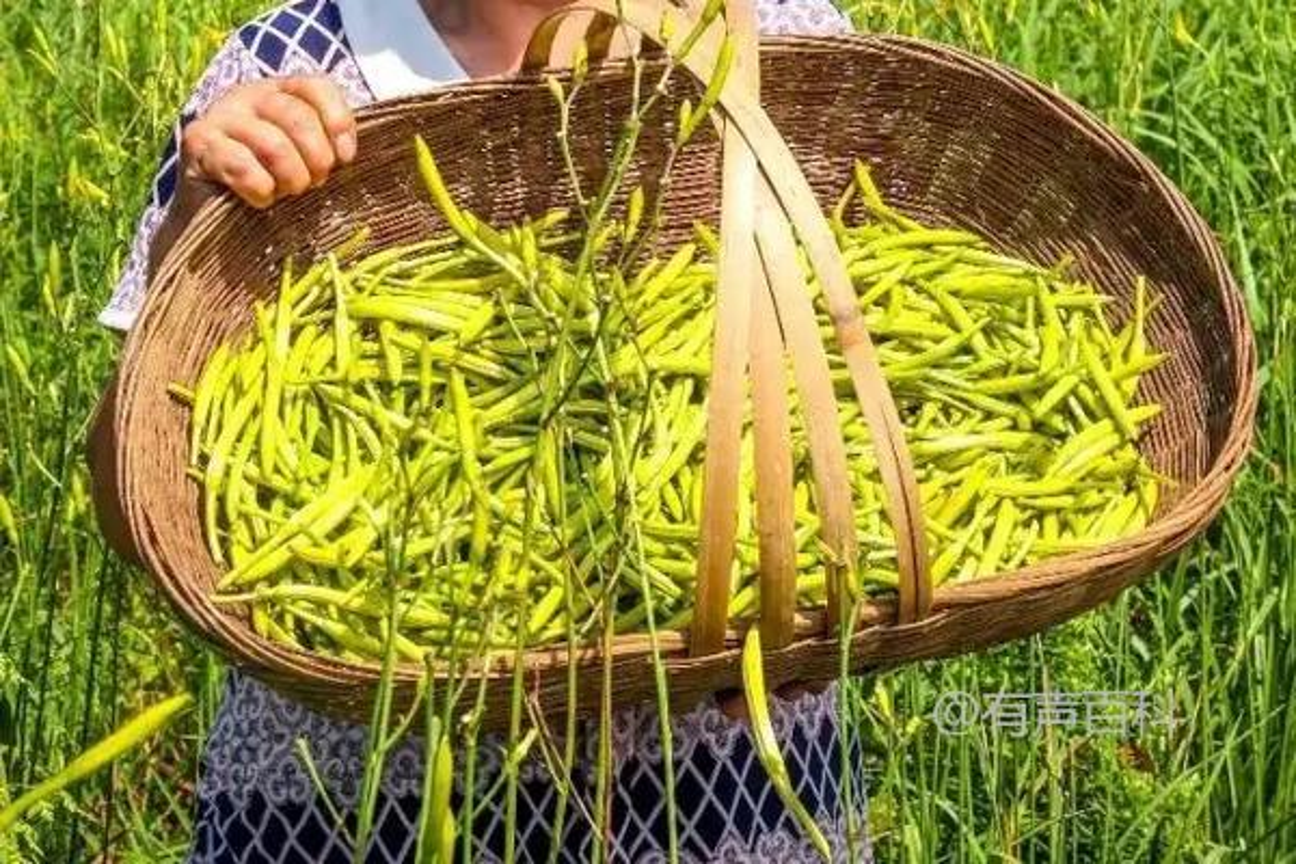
Question: For this image, determine the depth of the woven bamboo basket at x=824, y=124.
Answer: 2.01 meters

Question: Please, the length of the woven bamboo basket at x=824, y=124?
Answer: 0.59 meters

